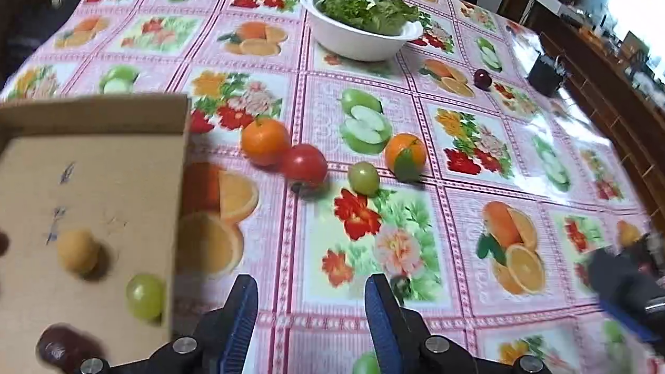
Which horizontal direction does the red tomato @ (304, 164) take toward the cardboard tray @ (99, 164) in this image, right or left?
left
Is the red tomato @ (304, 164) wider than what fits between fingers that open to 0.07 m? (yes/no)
no
